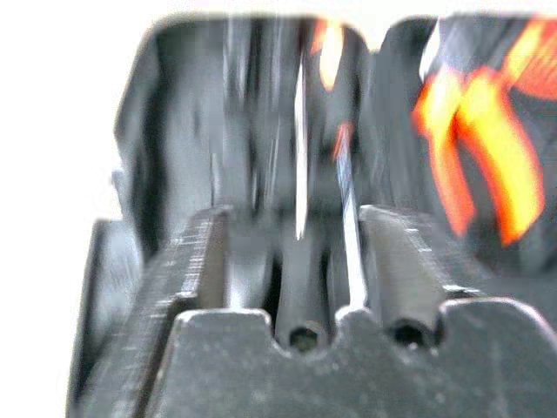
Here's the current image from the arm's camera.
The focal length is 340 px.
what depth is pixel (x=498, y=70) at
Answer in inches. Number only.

8.0

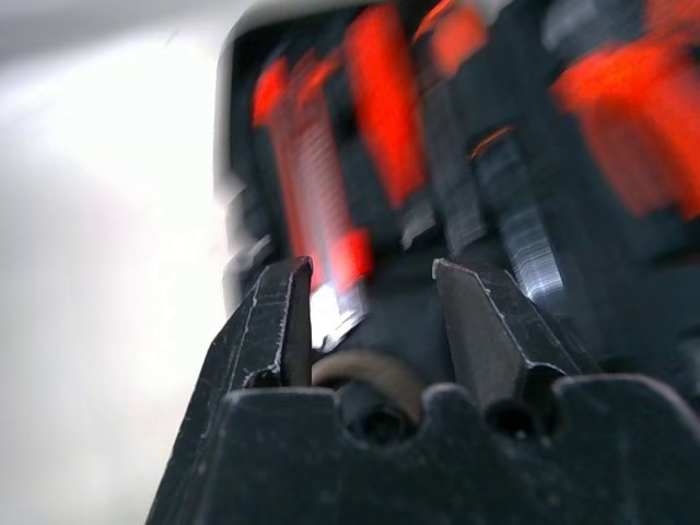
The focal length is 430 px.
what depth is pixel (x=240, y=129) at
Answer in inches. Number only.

8.4

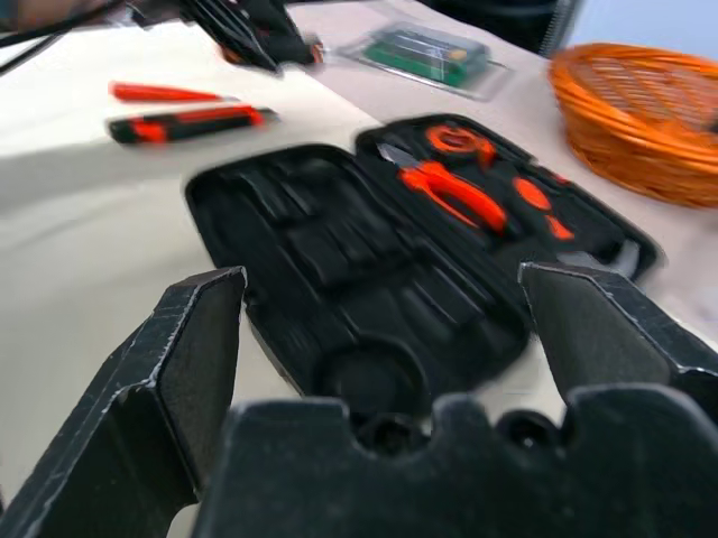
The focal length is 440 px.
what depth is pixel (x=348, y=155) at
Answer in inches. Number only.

14.5

